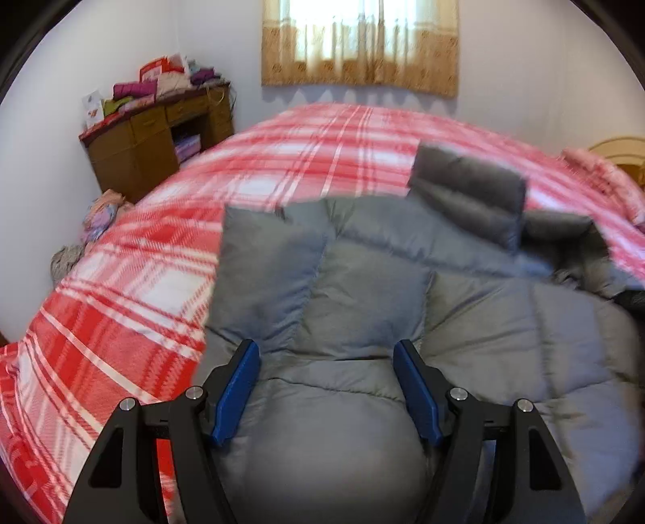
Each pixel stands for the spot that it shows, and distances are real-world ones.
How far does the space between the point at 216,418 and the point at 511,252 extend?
23.6 centimetres

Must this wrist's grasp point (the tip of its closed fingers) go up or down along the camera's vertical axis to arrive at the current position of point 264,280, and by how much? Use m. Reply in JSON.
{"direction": "up", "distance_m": 0.033}

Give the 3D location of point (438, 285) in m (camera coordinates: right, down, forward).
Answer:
(0.070, 0.005, 0.141)

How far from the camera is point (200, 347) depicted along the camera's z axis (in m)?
0.131

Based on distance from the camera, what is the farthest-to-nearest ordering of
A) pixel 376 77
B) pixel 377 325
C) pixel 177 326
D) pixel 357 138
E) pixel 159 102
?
pixel 376 77
pixel 159 102
pixel 357 138
pixel 177 326
pixel 377 325

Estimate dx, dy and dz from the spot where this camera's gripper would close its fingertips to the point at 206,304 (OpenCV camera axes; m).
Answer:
(-0.081, -0.016, 0.025)

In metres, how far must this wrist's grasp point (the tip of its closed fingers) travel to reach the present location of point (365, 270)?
0.045

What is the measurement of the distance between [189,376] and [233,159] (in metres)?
0.366

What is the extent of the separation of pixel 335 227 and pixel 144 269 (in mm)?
172

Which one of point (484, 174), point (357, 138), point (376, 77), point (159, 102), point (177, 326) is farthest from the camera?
point (376, 77)

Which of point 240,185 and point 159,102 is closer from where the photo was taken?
point 240,185

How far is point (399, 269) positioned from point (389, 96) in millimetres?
1986

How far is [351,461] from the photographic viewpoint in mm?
68

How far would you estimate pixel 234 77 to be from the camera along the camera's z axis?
1497 mm

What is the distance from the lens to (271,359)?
0.360 ft

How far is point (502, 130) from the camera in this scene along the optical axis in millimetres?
1385

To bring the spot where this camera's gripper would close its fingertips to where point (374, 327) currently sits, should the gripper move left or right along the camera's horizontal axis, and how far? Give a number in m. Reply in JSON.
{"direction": "right", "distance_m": 0.024}

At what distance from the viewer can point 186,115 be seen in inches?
48.15

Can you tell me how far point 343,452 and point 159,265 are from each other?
7.88 inches

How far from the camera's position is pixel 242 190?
27.4 cm

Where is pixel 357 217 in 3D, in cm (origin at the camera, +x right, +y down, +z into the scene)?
(2.4, -4.4, 17.7)

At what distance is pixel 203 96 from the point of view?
129.9 centimetres

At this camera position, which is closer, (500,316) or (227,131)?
(500,316)

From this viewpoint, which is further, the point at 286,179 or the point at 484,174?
the point at 286,179

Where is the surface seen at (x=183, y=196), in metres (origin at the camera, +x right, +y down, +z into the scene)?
(-0.189, -0.108, 0.279)

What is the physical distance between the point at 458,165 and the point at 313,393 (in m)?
0.219

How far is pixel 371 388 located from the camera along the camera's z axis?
0.097 meters
